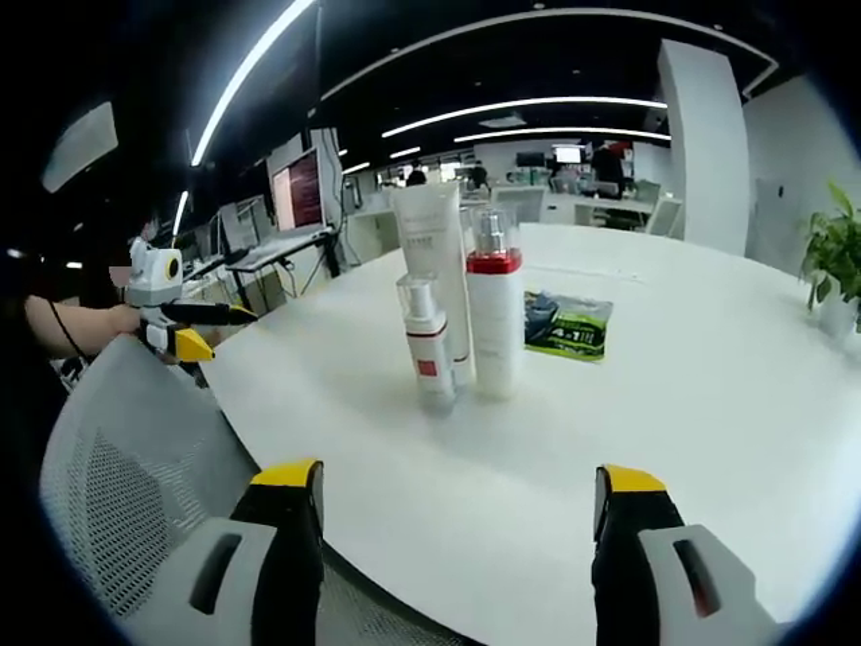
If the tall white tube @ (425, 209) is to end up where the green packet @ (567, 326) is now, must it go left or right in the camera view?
right
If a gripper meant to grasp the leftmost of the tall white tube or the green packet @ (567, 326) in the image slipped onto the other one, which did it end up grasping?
the green packet
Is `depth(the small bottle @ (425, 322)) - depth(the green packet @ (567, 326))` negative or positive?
negative
